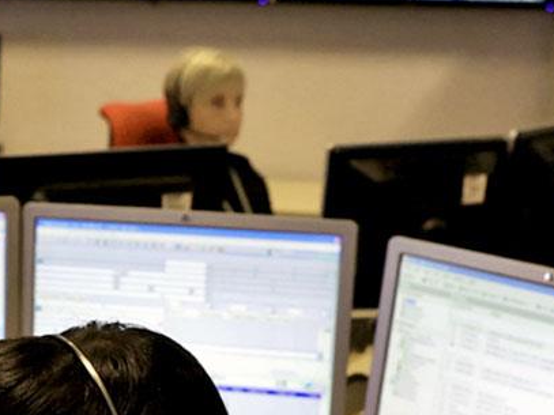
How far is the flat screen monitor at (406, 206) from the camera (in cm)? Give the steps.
Endpoints: (326, 154), (506, 153)
Physical span ≈ 30.2 cm
Apparent span = √((506 − 326)² + (154 − 153)²) = 180 px
Focal length ≈ 1300 px
Depth = focal length × physical span ÷ apparent span = 1300 × 30.2 ÷ 180 = 218.1 cm
